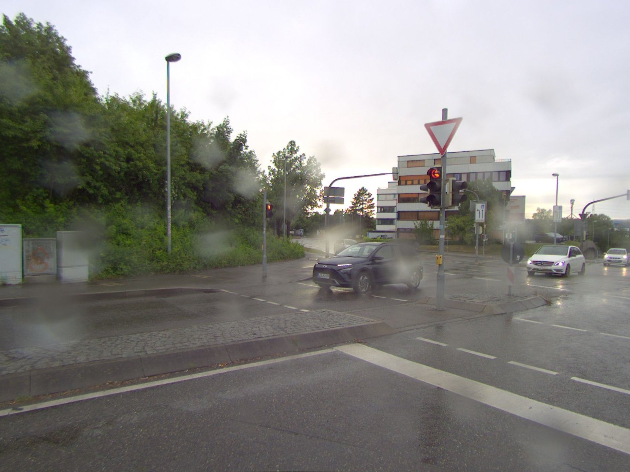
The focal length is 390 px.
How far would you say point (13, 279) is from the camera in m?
10.0

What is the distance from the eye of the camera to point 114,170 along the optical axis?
54.1 feet

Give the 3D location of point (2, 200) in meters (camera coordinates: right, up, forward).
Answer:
(-10.44, 1.13, 12.45)

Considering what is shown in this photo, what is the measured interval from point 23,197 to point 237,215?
13.3 metres

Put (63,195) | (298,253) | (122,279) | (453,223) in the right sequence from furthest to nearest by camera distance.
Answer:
(453,223), (298,253), (63,195), (122,279)

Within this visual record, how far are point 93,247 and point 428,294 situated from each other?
34.1 ft

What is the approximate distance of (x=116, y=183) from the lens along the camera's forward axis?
16.8 m

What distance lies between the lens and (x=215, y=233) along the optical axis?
20.2m

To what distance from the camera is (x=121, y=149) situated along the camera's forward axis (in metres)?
16.7

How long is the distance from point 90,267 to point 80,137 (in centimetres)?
494

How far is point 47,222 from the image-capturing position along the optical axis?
12.9 metres

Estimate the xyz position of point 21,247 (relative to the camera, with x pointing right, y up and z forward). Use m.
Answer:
(-7.95, -0.30, 10.14)

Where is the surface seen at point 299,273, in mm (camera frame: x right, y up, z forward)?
(-603, -1425, 15005)

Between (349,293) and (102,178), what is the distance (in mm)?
11377

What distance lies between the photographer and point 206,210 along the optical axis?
23384 mm

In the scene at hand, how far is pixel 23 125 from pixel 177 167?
7161 mm

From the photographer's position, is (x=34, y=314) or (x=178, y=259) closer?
(x=34, y=314)

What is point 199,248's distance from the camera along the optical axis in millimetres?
16379

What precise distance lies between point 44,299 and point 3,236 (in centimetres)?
290

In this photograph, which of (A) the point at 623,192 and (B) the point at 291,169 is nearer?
(A) the point at 623,192

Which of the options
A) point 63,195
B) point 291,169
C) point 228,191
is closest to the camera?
point 63,195

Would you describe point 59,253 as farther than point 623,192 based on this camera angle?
No

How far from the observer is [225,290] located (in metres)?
10.9
